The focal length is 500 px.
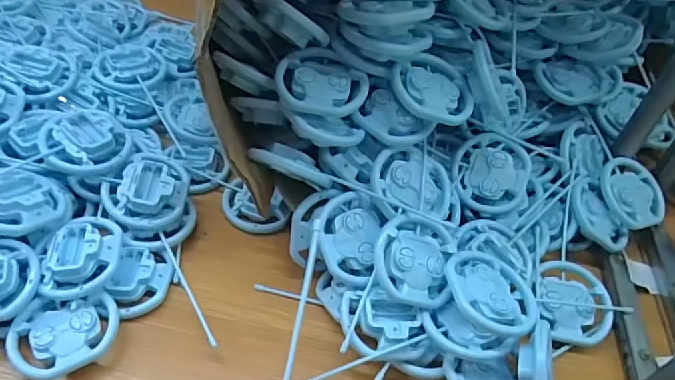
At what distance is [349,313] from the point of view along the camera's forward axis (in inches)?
20.80

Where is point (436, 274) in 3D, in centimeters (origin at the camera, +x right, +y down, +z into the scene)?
(10.6, 9.0, 53.1)

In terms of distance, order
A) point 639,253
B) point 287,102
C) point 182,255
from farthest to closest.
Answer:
1. point 639,253
2. point 182,255
3. point 287,102

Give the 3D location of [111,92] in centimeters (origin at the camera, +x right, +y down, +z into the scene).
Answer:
(-33.8, -14.6, 74.1)

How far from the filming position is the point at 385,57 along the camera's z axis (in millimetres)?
556

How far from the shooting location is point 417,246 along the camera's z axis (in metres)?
0.538

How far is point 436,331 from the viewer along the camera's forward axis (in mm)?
514

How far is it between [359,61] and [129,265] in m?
0.362

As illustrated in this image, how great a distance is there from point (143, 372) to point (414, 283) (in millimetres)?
305

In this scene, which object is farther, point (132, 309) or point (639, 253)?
point (639, 253)

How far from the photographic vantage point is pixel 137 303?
568 millimetres

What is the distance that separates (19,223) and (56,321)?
11.7 centimetres

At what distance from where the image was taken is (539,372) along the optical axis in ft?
1.490

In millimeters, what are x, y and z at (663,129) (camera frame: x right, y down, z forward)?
(491, -91, 746)

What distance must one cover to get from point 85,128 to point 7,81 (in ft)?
0.513

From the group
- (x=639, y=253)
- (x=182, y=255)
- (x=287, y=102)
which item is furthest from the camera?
(x=639, y=253)

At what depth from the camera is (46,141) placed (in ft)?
1.975

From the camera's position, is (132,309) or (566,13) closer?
(132,309)

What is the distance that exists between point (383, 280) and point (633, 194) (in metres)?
0.384

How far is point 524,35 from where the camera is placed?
680 millimetres

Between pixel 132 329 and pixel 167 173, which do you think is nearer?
pixel 132 329

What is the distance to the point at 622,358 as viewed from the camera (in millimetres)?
560

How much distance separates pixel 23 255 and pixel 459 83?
53.0 centimetres
